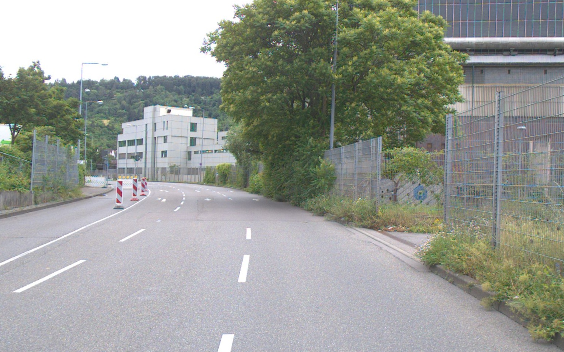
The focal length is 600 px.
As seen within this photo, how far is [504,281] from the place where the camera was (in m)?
7.36

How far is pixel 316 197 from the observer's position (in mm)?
27315

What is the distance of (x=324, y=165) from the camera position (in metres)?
25.0

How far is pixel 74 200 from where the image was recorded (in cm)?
3458

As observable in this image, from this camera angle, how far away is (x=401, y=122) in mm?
31602

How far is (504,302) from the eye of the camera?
6.90m

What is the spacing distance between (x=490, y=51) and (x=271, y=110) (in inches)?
1990

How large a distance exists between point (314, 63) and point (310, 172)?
5303 millimetres

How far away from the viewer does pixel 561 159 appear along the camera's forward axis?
6.81 metres

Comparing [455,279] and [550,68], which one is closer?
[455,279]

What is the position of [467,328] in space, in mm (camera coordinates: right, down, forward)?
(1957, 1540, 6216)

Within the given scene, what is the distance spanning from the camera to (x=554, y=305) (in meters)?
6.00

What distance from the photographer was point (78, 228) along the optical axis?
17974 mm

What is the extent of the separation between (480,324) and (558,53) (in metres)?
71.0

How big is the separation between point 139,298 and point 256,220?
13747 millimetres

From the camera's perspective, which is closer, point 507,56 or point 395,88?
point 395,88

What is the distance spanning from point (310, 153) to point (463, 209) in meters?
17.9

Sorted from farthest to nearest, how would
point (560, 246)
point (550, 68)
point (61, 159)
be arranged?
point (550, 68)
point (61, 159)
point (560, 246)

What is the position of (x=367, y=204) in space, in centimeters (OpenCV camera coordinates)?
(265, 85, 1840)

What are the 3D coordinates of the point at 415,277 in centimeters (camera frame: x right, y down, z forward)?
(212, 153, 933)

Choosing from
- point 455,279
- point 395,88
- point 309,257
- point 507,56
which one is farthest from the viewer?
point 507,56

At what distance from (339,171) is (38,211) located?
12912 mm

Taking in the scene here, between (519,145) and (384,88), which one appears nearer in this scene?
(519,145)
